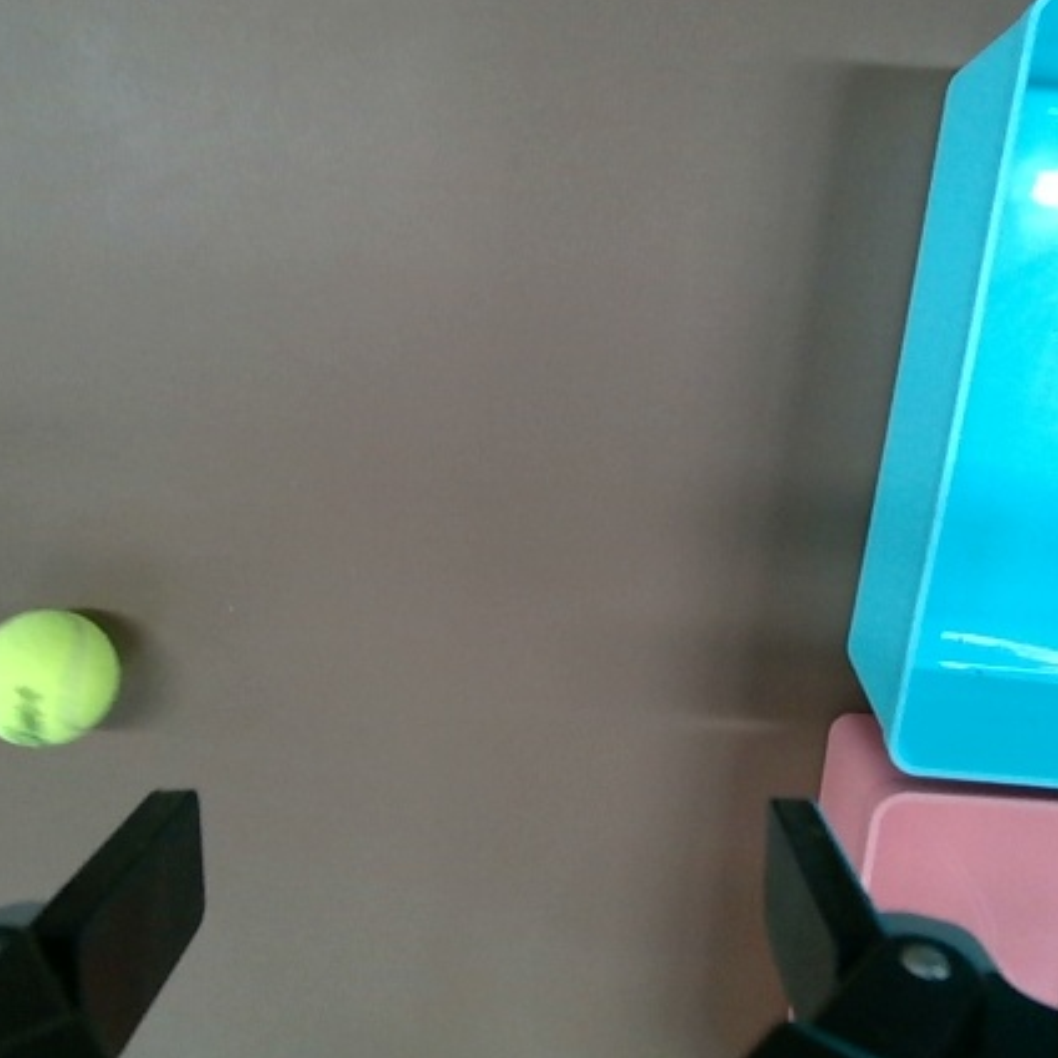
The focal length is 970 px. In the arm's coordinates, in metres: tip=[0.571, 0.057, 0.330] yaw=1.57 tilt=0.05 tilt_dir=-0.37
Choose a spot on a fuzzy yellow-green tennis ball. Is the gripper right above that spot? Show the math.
Fuzzy yellow-green tennis ball: pixel (41, 674)
Going straight down, the gripper lands at: (538, 479)
Error right in the image ≈ -0.235 m
Error up in the image ≈ -0.081 m
Image right, in the arm's axes = (cos(yaw), sin(yaw)) = (cos(1.57), sin(1.57)) = (0.001, 1.000)
Image up, in the arm's axes = (-sin(yaw), cos(yaw)) = (-1.000, 0.001)
Move = error right · image right + error up · image up = -0.235 · (0.001, 1.000) + (-0.081) · (-1.000, 0.001) = (0.081, -0.235) m
New position = tip + move = (0.571, 0.057) + (0.081, -0.235) = (0.652, -0.178) m
Length of the move = √(0.081² + (-0.235)²) = 0.249 m
Lined up (within 0.02 m)? 0.249 ≥ 0.02, so no
